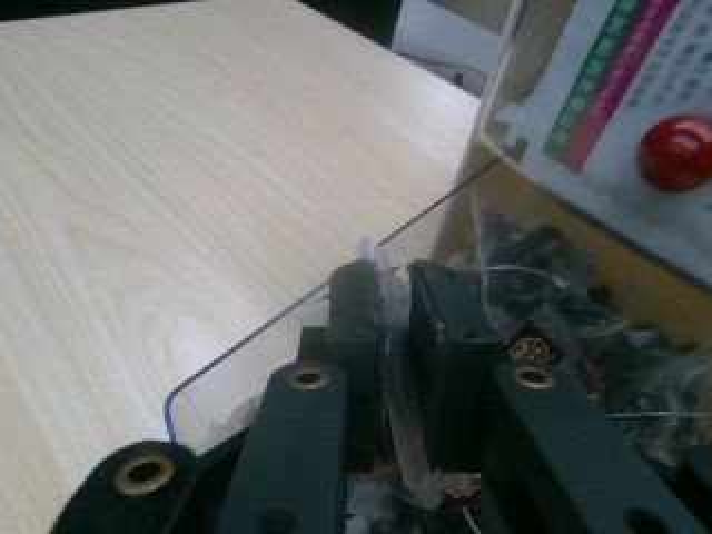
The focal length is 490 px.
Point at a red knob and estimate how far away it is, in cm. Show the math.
Pixel: (684, 150)
Endpoints: (655, 126), (708, 180)
Size in pixels = √((708 - 655)² + (180 - 126)²) = 76 px
True size ≈ 1.6 cm
Distance from the camera = focal length · true size / size in pixels = 490 · 1.6 / 76 = 10.3 cm
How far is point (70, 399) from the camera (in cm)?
19.0
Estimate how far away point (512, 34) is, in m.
0.145
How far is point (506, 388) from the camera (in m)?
0.068
